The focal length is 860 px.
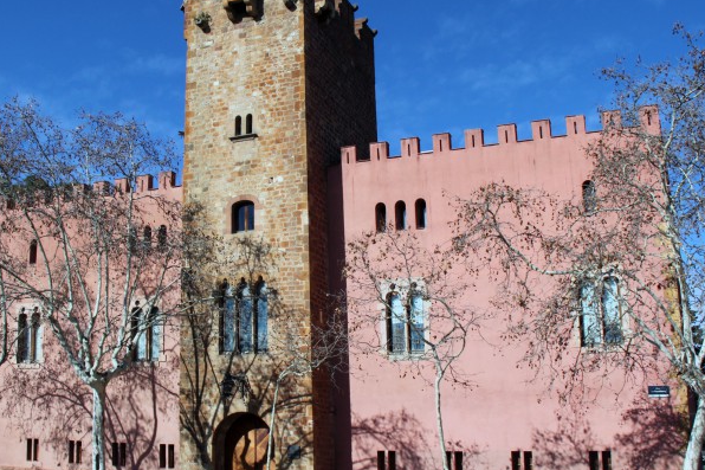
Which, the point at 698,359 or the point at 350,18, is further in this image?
the point at 350,18

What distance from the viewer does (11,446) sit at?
24920 mm

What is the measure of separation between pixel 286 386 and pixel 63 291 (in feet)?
23.1

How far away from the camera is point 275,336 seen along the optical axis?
2124 centimetres

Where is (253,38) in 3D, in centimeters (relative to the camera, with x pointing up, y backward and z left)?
(530, -2334, 267)

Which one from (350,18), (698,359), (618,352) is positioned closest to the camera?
(698,359)

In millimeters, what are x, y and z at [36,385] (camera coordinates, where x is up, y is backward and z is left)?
(-4379, -24797, 9225)

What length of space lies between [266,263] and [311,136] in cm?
353

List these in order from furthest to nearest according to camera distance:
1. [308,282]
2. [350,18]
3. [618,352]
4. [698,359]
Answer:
1. [350,18]
2. [308,282]
3. [618,352]
4. [698,359]

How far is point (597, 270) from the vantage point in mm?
15607

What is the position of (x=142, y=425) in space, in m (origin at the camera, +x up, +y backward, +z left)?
(-5.17, -23.17, 5.70)

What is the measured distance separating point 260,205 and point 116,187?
13.1ft

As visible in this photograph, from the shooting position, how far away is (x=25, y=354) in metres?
25.5

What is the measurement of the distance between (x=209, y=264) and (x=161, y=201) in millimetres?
2262

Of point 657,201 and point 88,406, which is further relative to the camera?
point 88,406

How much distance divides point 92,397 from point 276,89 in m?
9.87

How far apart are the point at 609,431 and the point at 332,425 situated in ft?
21.5

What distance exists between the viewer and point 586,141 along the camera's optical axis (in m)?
20.7

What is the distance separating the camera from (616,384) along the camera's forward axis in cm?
1929

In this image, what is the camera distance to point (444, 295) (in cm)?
2060

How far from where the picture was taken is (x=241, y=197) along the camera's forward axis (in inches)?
882

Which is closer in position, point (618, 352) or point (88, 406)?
point (618, 352)

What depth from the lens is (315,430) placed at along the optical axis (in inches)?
805
